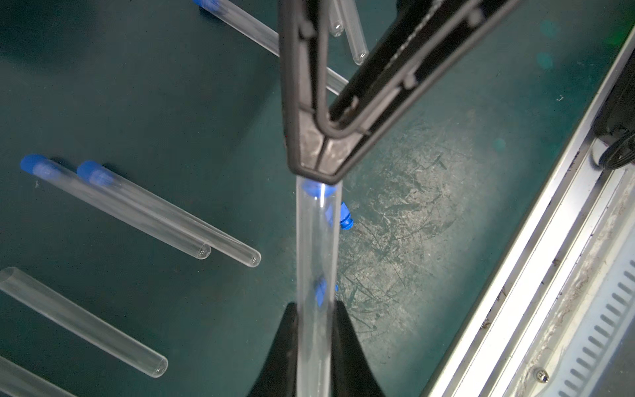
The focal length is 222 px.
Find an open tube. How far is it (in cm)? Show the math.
Location: (83, 324)
Edge pixels: (75, 334), (88, 311)
Span in the image = √((88 − 75)² + (334 − 311)²) = 26 px
Physical span ≈ 2.0 cm
Distance from the camera = focal length × physical span ÷ span in the image = 222 × 2.0 ÷ 26 = 17.1 cm
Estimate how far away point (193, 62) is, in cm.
18.7
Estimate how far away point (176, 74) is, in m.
0.187
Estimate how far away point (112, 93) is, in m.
0.184
